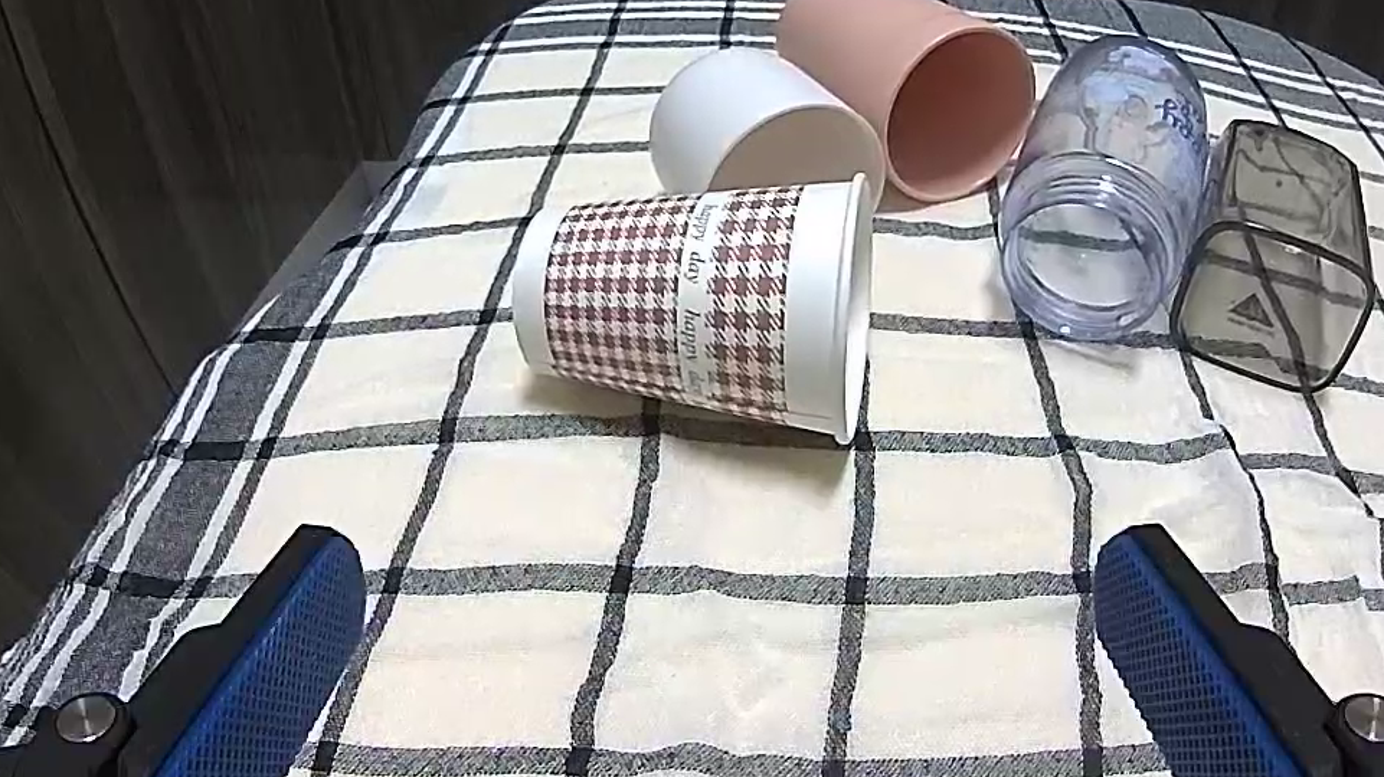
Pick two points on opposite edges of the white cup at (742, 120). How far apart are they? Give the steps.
Real size ≈ 7.5 cm
Edges: (652, 119), (870, 123)
Apparent size = √((870 - 652)² + (123 - 119)²) = 218 px
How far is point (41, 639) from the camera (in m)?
0.180
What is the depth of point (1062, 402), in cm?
26.4
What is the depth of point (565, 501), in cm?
23.5
